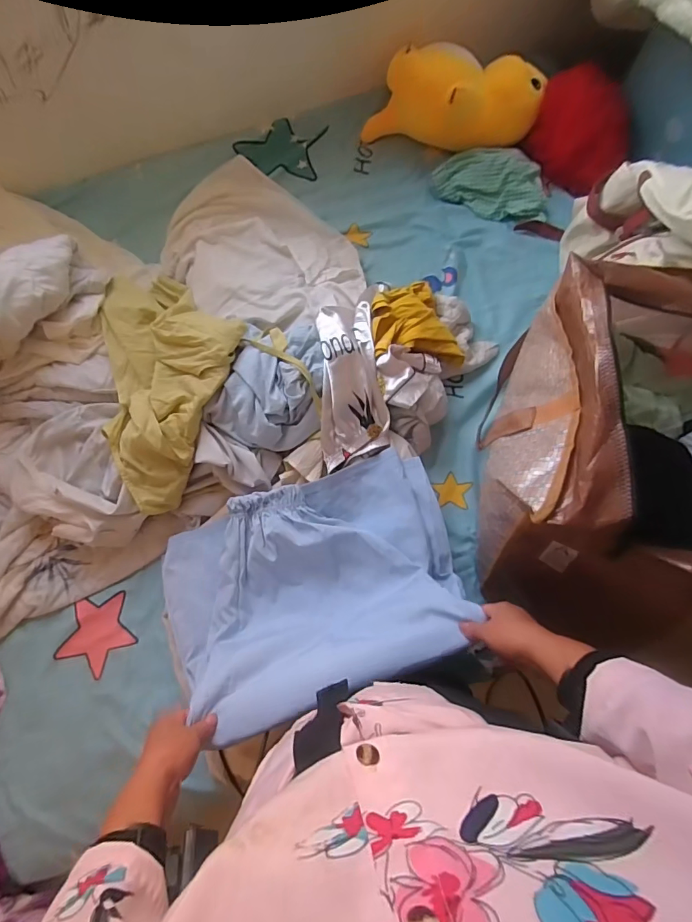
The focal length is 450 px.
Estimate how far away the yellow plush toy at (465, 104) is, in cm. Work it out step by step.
Edges: (386, 84), (543, 97)
Actual span ≈ 32.1 cm
Span in the image = √((543 − 386)² + (97 − 84)²) = 158 px
Depth = focal length × actual span / span in the image = 450 × 32.1 / 158 = 91.4 cm
